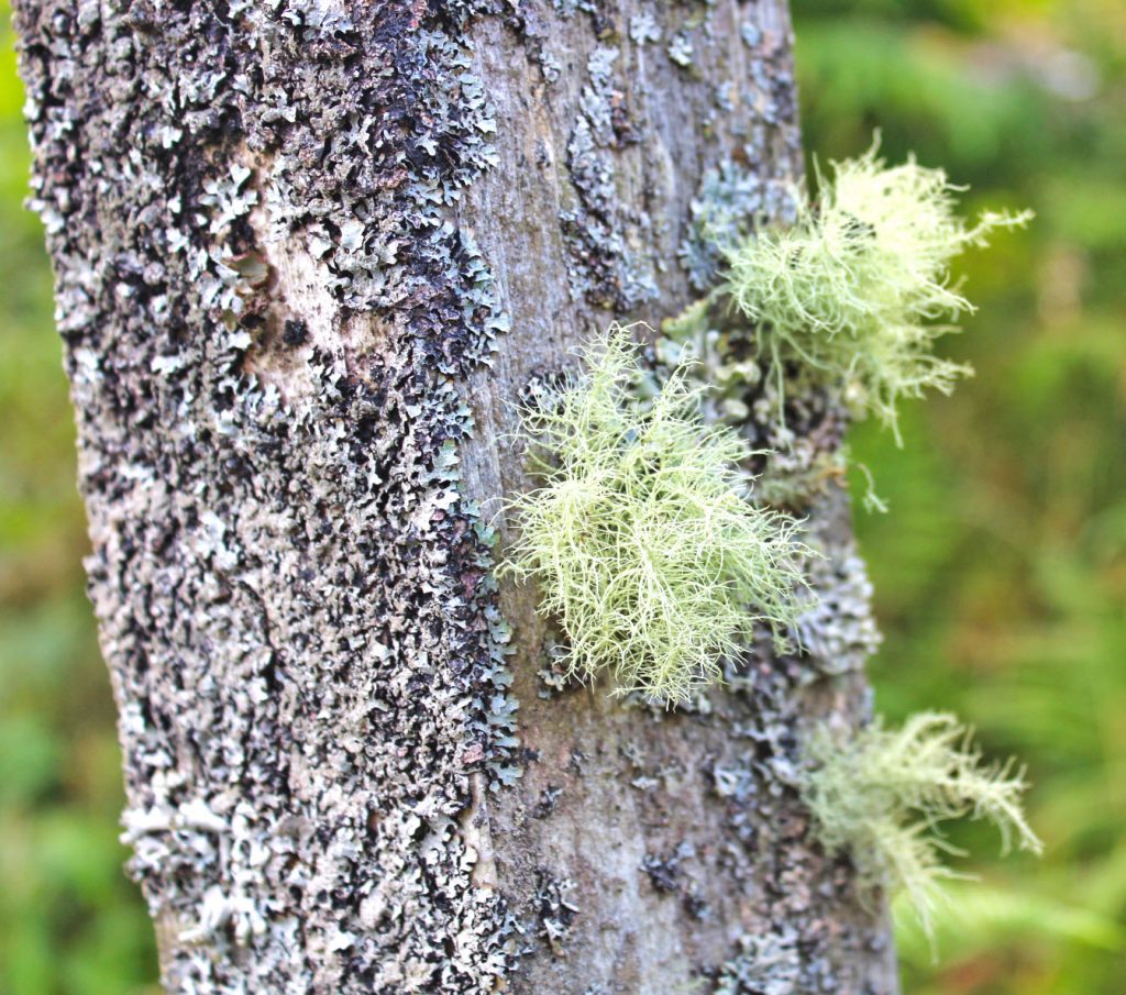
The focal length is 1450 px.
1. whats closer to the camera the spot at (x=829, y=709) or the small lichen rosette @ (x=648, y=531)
small lichen rosette @ (x=648, y=531)
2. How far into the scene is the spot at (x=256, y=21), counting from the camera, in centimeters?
20.5
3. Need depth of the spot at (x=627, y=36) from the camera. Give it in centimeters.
22.2
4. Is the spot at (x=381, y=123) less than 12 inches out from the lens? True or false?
true
